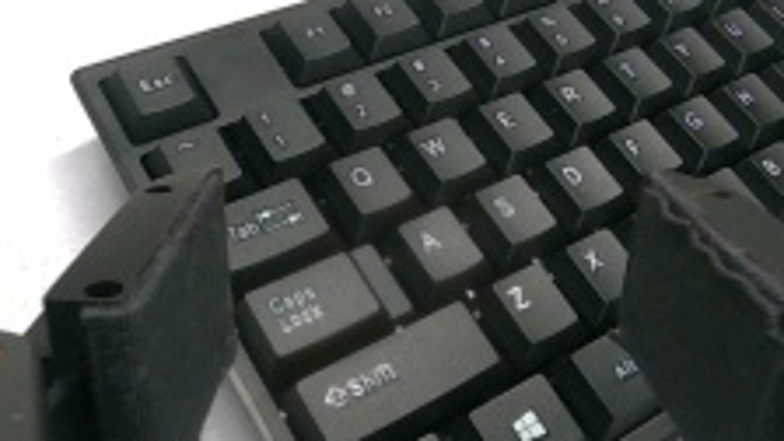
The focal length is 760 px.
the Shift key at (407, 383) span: 4 centimetres.
